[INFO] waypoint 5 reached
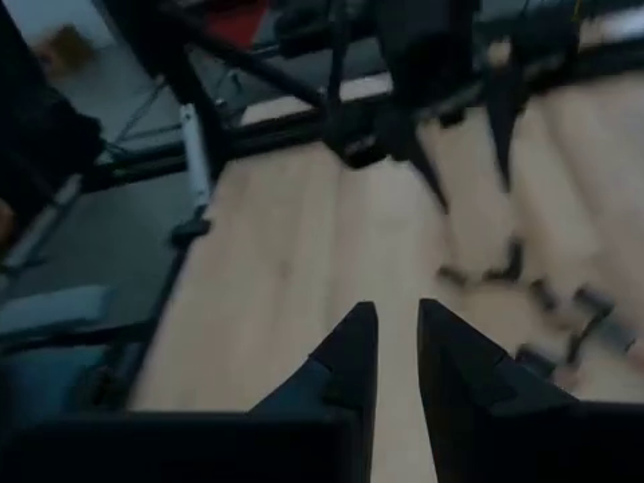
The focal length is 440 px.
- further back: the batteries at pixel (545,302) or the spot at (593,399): The batteries at pixel (545,302)
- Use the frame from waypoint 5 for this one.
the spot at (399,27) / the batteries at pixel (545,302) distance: 256 millimeters
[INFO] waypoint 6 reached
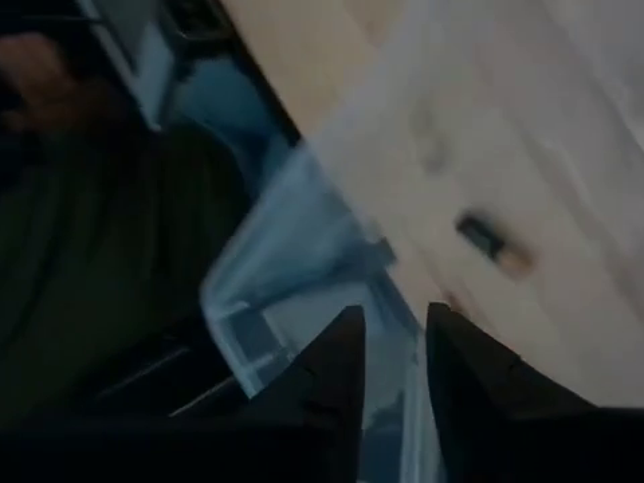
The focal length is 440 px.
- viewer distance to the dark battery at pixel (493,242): 258 millimeters
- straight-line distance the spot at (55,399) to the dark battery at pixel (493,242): 550 millimeters
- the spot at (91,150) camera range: 604 millimeters
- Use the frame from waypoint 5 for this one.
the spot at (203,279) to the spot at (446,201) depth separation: 227 millimeters
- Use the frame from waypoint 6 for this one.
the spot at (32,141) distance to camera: 560 millimeters
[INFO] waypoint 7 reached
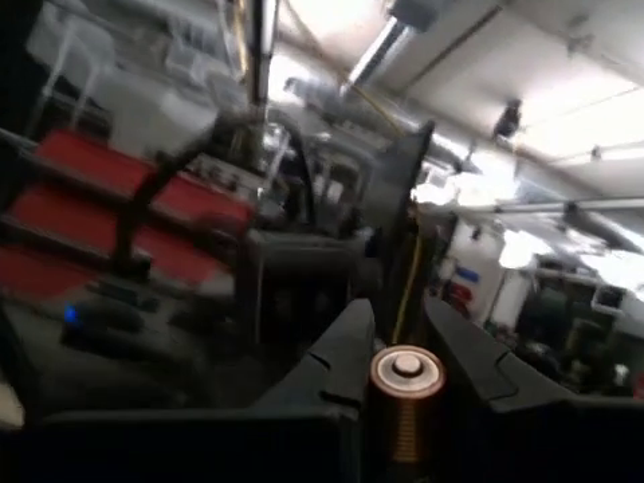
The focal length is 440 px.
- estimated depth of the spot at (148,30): 4163 millimeters
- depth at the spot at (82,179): 2285 millimeters
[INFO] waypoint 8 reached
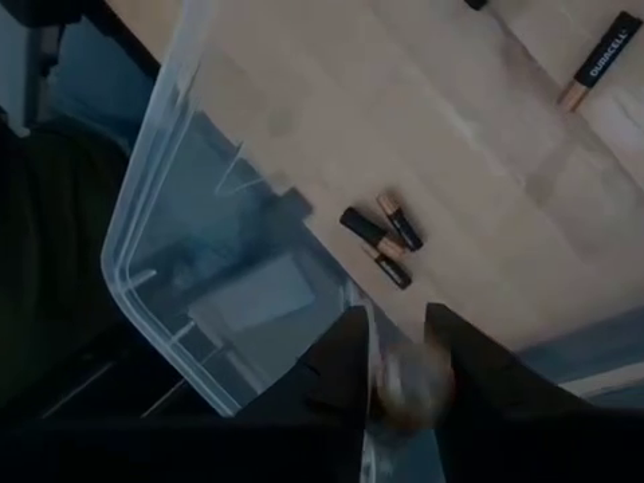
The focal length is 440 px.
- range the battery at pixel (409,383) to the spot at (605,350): 237 millimeters
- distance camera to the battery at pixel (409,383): 75 millimeters
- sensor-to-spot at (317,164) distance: 301 millimeters
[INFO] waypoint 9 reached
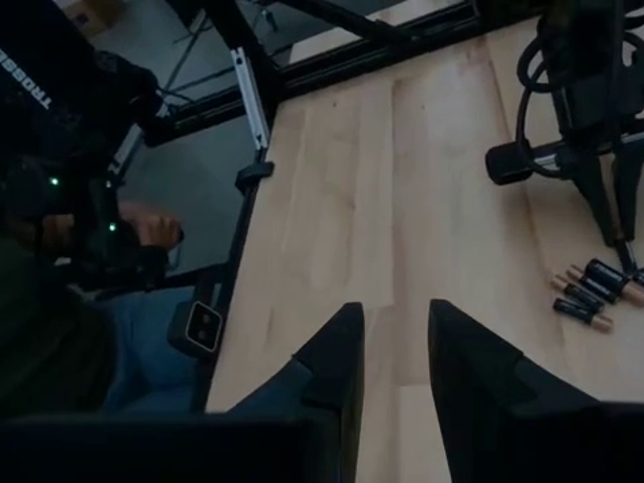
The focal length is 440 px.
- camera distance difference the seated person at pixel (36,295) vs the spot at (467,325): 541 millimeters
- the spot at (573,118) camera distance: 328 millimeters
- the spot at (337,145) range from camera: 587 millimeters
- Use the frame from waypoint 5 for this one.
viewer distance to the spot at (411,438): 327 millimeters
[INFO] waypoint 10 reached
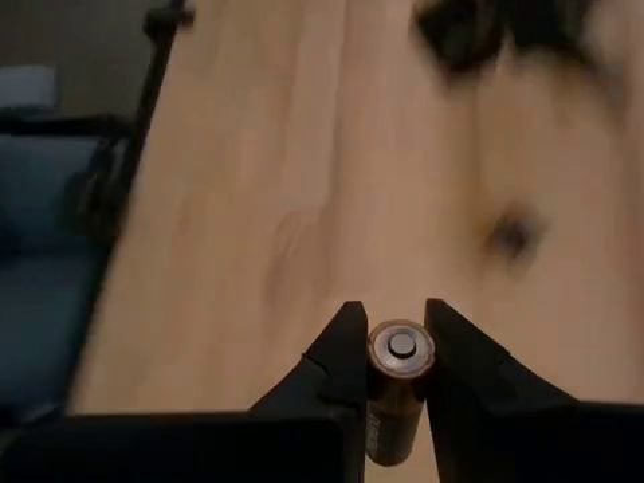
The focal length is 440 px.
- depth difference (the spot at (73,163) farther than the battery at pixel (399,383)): 616 millimeters
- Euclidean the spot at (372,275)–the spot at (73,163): 566 millimeters
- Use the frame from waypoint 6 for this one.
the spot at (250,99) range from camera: 709 millimeters
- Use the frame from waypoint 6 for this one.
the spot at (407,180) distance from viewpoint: 295 millimeters
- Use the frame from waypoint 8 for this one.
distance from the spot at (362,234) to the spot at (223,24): 163 millimeters
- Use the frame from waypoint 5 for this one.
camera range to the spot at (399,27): 275 millimeters
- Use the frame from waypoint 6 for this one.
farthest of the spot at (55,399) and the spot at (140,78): The spot at (140,78)
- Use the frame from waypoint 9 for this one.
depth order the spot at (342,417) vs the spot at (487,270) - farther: The spot at (487,270)
